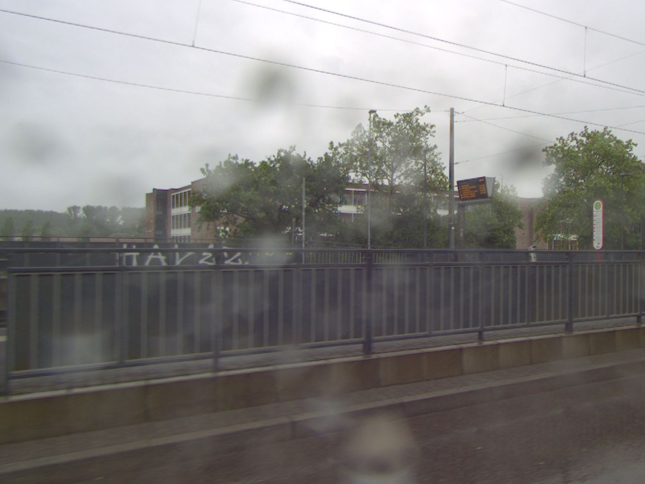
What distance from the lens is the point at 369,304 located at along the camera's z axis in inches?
192

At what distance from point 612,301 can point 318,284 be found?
4.20 m

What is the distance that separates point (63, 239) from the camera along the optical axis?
574 inches

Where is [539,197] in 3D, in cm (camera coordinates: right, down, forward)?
(1998, -393, 4494)

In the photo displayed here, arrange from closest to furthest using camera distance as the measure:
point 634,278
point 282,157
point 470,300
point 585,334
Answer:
point 470,300
point 585,334
point 634,278
point 282,157

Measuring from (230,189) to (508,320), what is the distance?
87.6 ft

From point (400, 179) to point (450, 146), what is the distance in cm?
533

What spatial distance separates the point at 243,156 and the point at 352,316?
31276mm

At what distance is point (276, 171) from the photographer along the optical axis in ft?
113

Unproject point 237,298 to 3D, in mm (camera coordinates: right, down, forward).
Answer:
(-695, 452, 4331)

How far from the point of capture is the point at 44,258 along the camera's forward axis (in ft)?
47.4

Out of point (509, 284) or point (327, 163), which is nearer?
point (509, 284)

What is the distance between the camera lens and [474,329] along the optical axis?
18.1 ft

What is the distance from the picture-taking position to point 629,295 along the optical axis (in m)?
6.48

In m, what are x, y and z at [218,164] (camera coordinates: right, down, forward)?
(-6.80, -4.92, 34.54)

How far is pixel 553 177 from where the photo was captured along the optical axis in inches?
1816

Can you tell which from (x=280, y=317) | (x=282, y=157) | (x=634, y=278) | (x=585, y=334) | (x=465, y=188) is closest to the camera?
(x=280, y=317)

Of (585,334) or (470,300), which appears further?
(585,334)

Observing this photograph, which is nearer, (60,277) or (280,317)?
(280,317)

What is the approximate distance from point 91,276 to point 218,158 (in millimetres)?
23015

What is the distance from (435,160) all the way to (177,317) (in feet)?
107

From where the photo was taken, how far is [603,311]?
6205 mm

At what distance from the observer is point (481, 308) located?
5.44m
